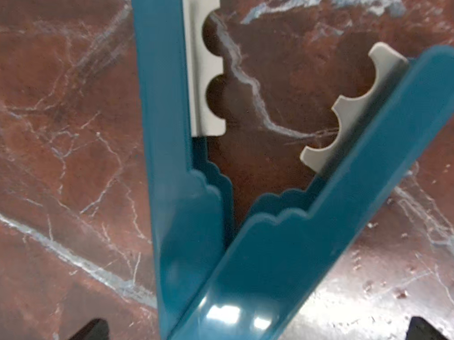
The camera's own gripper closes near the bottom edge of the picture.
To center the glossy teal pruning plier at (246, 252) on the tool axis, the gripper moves 3 millimeters left and 22 millimeters up.
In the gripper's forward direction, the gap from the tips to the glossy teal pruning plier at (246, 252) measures 11 millimeters.
